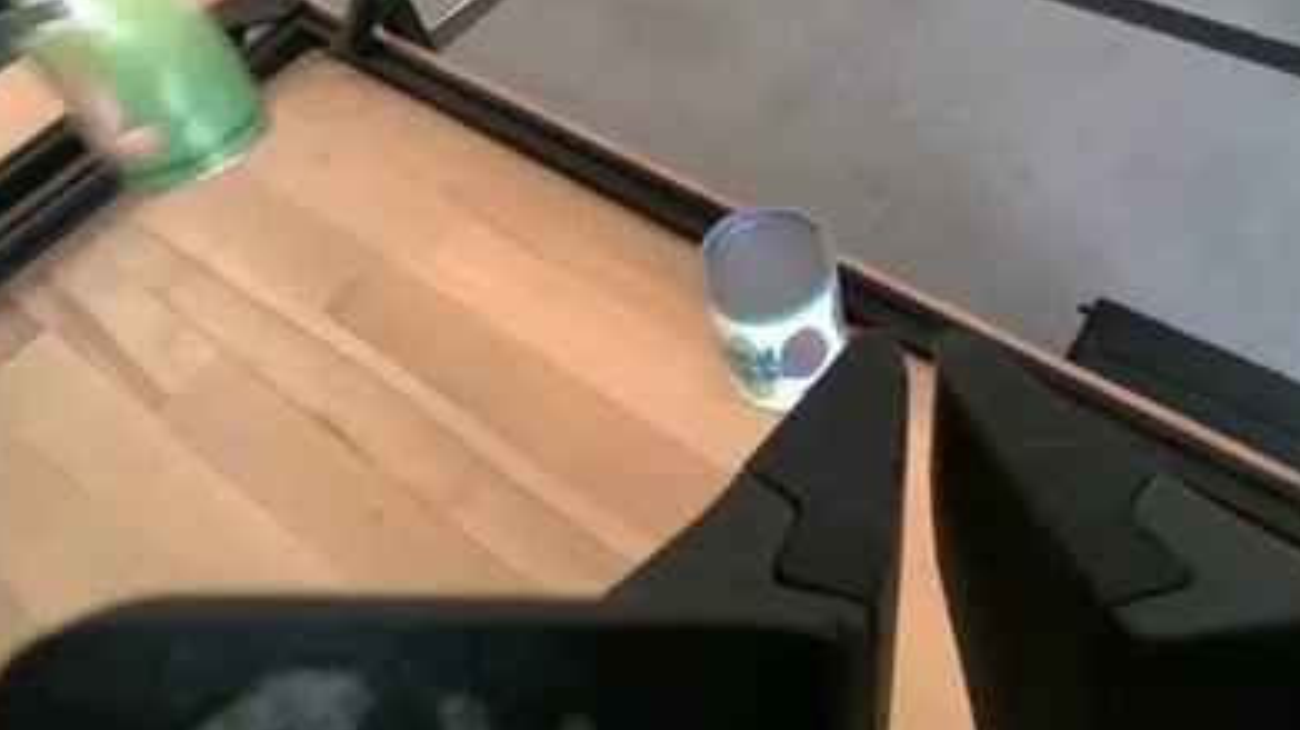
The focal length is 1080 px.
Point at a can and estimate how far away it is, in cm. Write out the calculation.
Position in the image: (768, 268)
Edges: (710, 319), (838, 296)
Apparent size = √((838 − 710)² + (319 − 296)²) = 130 px
Physical size ≈ 5.9 cm
Distance = focal length × physical size / apparent size = 1080 × 5.9 / 130 = 49.0 cm
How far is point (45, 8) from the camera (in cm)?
39.8
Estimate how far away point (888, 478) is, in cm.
7.4
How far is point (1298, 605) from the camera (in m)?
0.058
